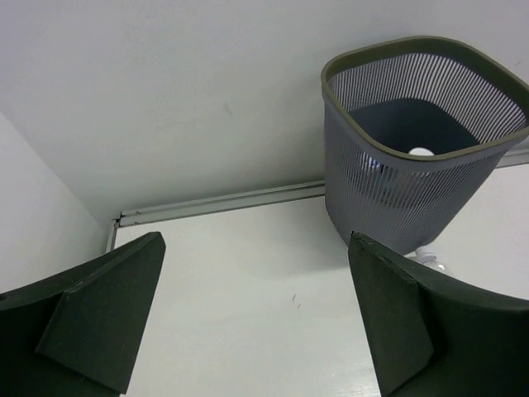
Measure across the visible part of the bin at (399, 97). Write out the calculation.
True size ~ 35.3 cm
Edges: (423, 36), (429, 242)
Apparent size = sqrt((429 - 423)**2 + (242 - 36)**2) = 206 px
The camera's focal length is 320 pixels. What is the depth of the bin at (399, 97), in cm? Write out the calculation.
Distance = focal length * true size / apparent size = 320 * 35.3 / 206 = 54.8 cm
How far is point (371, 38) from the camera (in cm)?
53.8
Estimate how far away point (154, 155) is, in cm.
67.1
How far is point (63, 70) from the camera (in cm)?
51.2
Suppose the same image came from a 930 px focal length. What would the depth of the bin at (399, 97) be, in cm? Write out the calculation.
Distance = focal length * true size / apparent size = 930 * 35.3 / 206 = 159.4 cm
